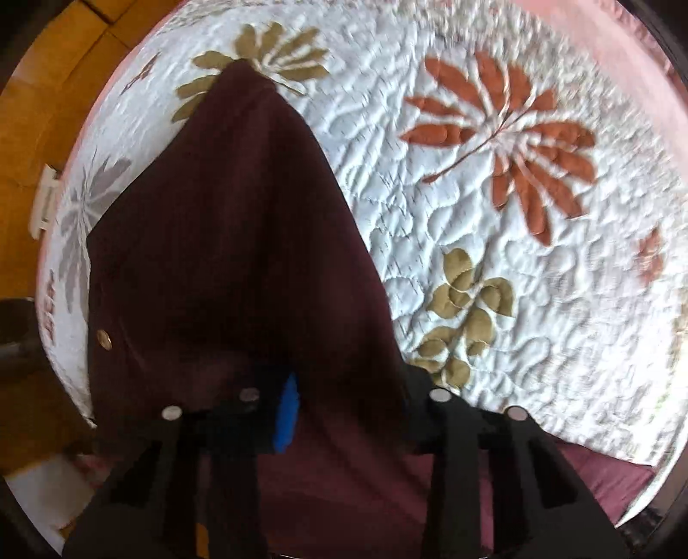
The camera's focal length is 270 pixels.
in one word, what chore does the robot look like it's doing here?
folding

In this photo, does the point at (x=176, y=365) lie less than 2.1 inches from the point the shot was taken from?
No.

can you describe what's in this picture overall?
a dark maroon piece of clothing is lying on a white quilted cover with leaf and flower prints in rust, olive and grey. the dark fingers of a gripper reach in from the bottom of the frame. there's some brown, wood-like surface off to the left and a bit of pink along the cover's edge.

Where along the depth axis is the point at (x=422, y=208), counting from the camera?
Close to 5.5 inches.

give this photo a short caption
maroon garment on a floral quilt

From the camera, how far is the white floral quilt at pixel (x=516, y=257)?
It's 5.4 inches away.

I want to know how far the point at (x=497, y=116) is from the camera.
Estimated at 5.3 inches.

